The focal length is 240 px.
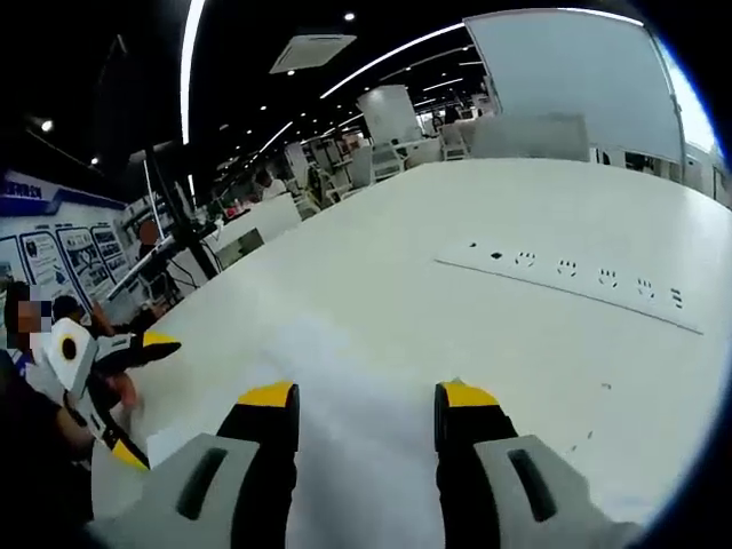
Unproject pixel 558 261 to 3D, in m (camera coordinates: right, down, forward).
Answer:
(0.177, -0.016, 0.170)

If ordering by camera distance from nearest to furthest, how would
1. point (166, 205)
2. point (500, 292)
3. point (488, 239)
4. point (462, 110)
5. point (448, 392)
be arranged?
point (448, 392), point (500, 292), point (488, 239), point (166, 205), point (462, 110)

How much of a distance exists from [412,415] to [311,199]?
2.584m

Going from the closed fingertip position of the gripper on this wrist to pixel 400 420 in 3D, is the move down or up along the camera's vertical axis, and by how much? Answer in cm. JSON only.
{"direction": "down", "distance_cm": 2.4}

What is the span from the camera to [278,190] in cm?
346.4

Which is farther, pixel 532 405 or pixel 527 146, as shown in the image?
pixel 527 146

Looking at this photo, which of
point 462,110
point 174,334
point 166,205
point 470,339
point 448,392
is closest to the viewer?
point 448,392

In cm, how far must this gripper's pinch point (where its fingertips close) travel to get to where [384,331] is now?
5.9

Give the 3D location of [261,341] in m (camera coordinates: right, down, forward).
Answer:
(-0.110, 0.066, 0.228)

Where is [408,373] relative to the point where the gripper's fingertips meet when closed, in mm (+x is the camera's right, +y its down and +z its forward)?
(15, 5, 15)

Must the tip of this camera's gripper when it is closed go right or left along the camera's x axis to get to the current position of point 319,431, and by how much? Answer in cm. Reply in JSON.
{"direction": "left", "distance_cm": 4.0}

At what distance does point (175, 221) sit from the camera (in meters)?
0.562

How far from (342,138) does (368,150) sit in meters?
3.467

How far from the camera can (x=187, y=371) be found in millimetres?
221

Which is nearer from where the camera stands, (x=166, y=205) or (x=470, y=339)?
(x=470, y=339)

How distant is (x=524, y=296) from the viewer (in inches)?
6.18

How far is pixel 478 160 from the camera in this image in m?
0.652

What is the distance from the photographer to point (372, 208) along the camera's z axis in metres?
0.507

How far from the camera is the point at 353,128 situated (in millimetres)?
4756

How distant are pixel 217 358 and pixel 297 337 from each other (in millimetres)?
111

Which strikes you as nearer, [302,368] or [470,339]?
[470,339]

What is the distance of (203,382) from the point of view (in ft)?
0.640

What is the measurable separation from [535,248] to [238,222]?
1.958 m

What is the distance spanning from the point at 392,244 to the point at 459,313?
164 mm

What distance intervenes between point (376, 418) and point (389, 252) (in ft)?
0.687

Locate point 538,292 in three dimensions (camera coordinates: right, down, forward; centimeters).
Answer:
(13.5, 1.1, 15.4)

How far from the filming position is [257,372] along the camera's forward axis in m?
0.188
